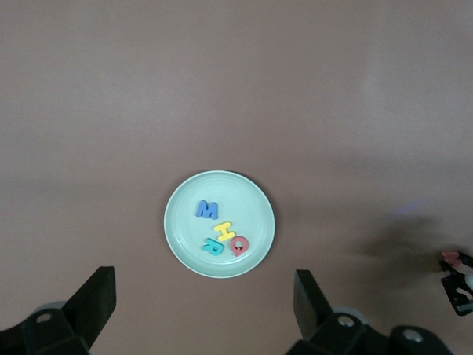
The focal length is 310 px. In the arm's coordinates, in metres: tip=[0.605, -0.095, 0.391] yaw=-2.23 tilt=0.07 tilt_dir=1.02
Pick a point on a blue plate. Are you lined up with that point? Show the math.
Blue plate: pixel (243, 206)
Spot straight below the gripper: (235, 183)
Error right in the image: about 0.015 m
Error up in the image: about -0.043 m
Image right, in the arm's axes = (cos(yaw), sin(yaw)) = (cos(-2.23), sin(-2.23)) = (-0.612, -0.790)
Image up, in the arm's axes = (-sin(yaw), cos(yaw)) = (0.790, -0.612)
Move = error right * image right + error up * image up = 0.015 * (-0.612, -0.790) + (-0.043) * (0.790, -0.612) = (-0.043, 0.014) m
New position = tip + move = (0.605, -0.095) + (-0.043, 0.014) = (0.562, -0.081) m
Length of the move = sqrt((-0.043)^2 + 0.014^2) = 0.045 m
Lined up (within 0.02 m)? 0.045 >= 0.02, so no
